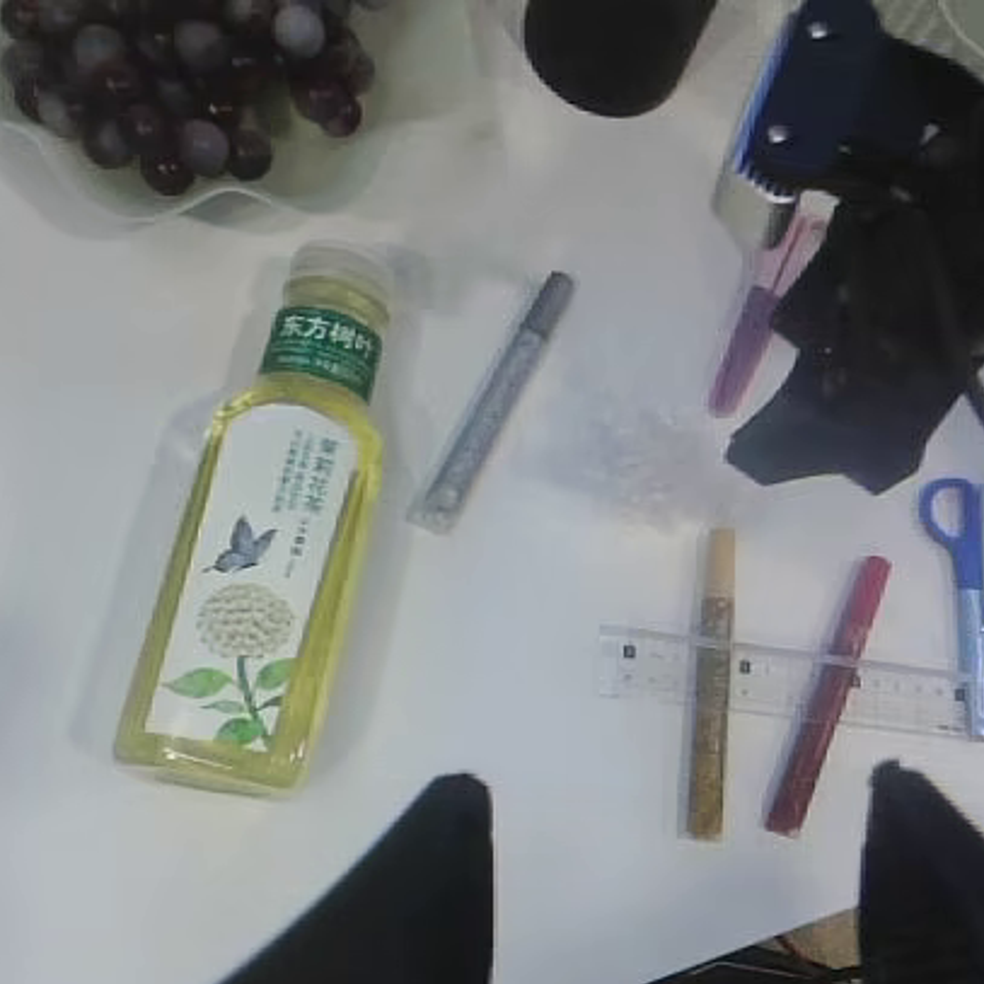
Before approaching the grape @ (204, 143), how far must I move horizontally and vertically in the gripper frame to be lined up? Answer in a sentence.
To center the grape @ (204, 143) on the tool axis, the gripper moves 169 millimeters to the left and 51 millimeters up.
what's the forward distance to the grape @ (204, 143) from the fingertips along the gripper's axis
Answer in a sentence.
The remaining forward travel before the fingers are even with the grape @ (204, 143) is 354 millimeters.
